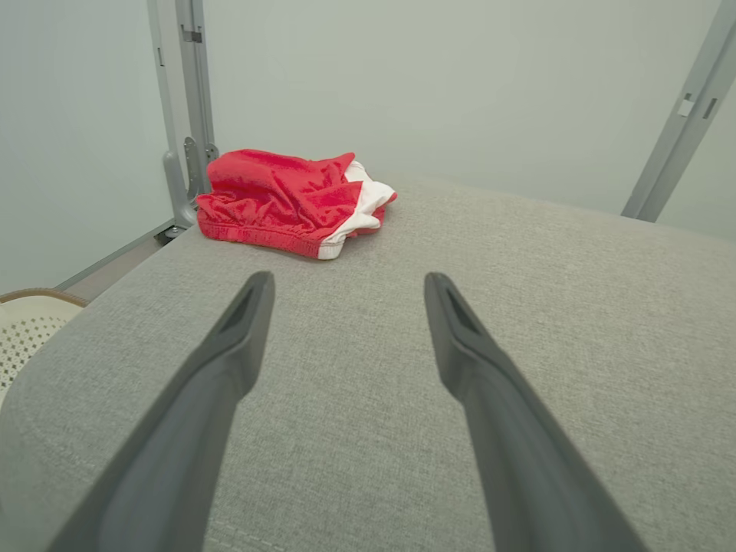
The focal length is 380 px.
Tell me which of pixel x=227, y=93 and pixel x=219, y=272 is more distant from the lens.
pixel x=227, y=93
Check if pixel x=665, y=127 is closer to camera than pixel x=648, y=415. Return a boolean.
false
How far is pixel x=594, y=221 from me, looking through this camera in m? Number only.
0.445
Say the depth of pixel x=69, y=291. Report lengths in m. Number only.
0.627
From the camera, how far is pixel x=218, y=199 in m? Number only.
0.350
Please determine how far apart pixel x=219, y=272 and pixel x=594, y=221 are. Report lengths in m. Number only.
0.413
